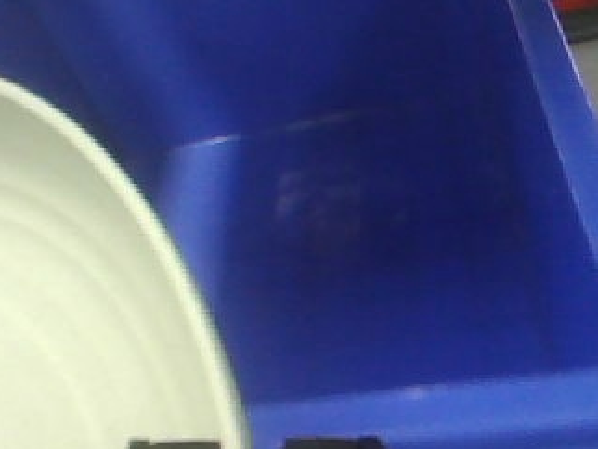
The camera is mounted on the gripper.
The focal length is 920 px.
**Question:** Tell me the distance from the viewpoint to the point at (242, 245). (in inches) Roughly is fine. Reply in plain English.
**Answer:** That's 25 in.

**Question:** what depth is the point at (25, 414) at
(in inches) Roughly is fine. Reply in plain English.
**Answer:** Roughly 7 in from the viewpoint.

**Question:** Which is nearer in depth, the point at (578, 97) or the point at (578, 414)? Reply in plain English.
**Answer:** It looks like the point at (578, 414) is nearer.

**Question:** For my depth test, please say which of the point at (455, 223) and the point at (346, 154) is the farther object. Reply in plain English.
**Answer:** The point at (346, 154).

